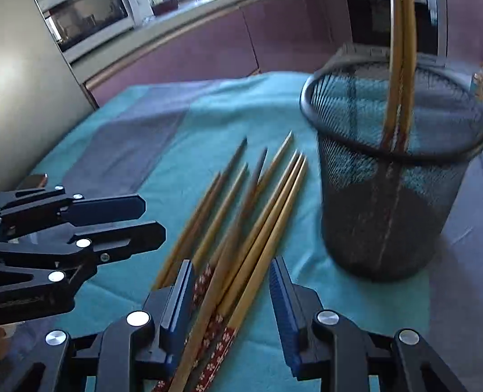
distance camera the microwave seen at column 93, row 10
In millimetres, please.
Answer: I'd estimate 658 millimetres.
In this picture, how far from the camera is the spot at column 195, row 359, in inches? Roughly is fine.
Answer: I'd say 5 inches.
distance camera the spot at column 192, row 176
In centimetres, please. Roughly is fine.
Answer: It's roughly 25 centimetres from the lens.
